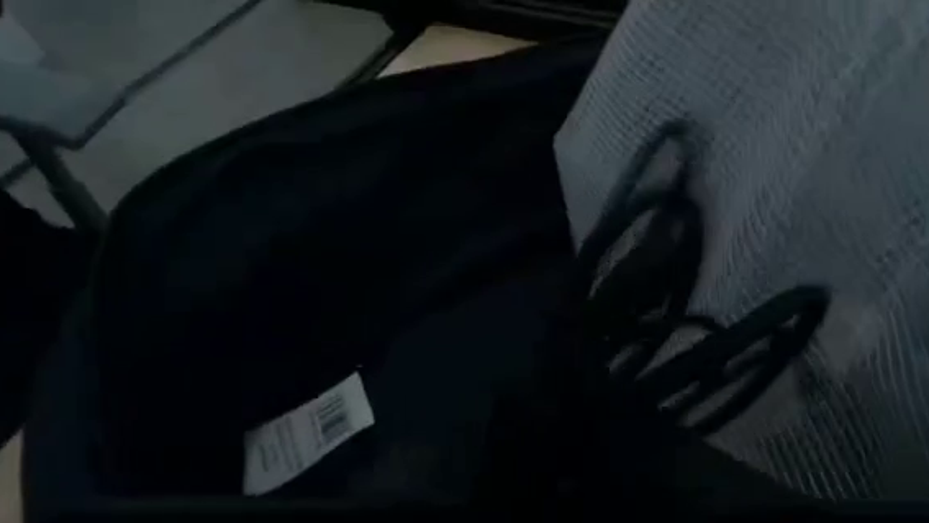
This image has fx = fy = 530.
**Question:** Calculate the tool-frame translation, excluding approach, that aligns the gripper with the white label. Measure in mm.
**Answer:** 79 left; 68 down

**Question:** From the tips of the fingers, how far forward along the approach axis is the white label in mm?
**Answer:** 80

